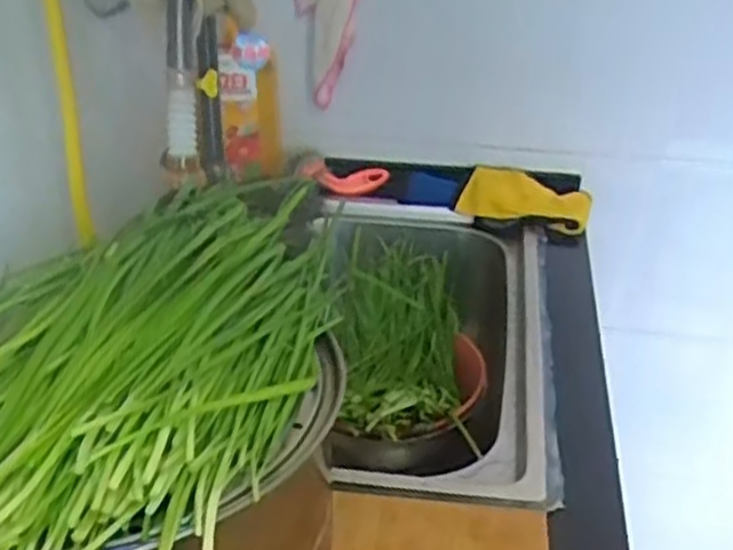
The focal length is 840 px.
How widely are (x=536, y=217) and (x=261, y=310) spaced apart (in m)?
0.651

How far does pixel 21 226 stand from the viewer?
92.2cm

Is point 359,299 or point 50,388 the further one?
point 359,299

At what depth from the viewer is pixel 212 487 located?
1.339 feet

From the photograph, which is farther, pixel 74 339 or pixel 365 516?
pixel 365 516

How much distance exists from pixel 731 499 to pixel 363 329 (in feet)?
2.515

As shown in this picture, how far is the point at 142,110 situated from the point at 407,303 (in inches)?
15.91

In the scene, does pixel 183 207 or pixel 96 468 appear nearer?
pixel 96 468

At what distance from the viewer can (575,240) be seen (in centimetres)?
111.3

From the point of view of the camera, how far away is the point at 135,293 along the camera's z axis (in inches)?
20.39

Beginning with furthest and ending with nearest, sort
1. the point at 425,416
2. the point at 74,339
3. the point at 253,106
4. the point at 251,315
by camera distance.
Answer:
the point at 253,106 > the point at 425,416 > the point at 251,315 > the point at 74,339

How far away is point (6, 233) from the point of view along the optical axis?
93.4 centimetres

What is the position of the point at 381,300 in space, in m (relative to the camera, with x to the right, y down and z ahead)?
(0.019, 0.032, 1.056)

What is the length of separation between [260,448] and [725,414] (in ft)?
3.652

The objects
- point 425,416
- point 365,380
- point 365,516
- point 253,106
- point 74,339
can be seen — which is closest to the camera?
point 74,339

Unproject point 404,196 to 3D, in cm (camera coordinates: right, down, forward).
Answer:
(5.7, -11.8, 125.4)

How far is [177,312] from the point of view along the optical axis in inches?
19.42

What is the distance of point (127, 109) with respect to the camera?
1042mm

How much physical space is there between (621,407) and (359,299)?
0.552m

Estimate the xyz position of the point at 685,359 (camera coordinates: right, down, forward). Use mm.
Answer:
(504, 134, 1302)

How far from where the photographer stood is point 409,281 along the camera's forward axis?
107.1 cm

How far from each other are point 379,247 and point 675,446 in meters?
0.652

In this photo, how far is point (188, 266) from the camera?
0.544 meters
